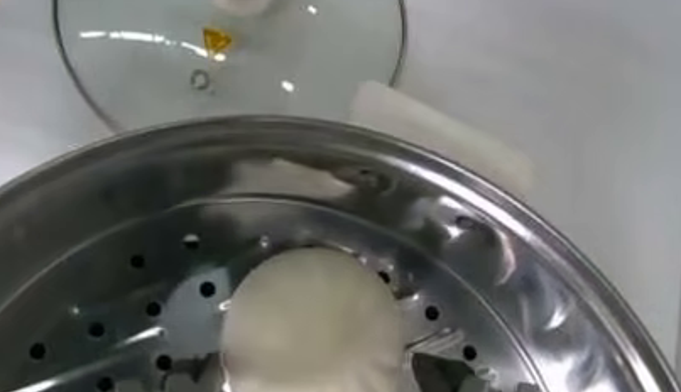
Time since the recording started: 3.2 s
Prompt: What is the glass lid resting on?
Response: The glass lid is resting on a pale, whitish surface.

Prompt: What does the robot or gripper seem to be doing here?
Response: It seems to be picking up or placing a pale, bun-like item in a steamer.

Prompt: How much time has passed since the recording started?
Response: 3.2 seconds have passed since the recording started.

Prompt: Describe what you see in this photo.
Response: A shiny metal steamer pan with small round holes fills the lower part of the view, with a smooth, round, pale bun-like item and dark gripper tips at the bottom. Behind it, a clear glass lid with a small yellow triangle mark lies on a pale surface. A pale, elongated object sits just beyond the pan's rim.

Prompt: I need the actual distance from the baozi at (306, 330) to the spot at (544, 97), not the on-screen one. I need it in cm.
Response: 38.5 centimetres

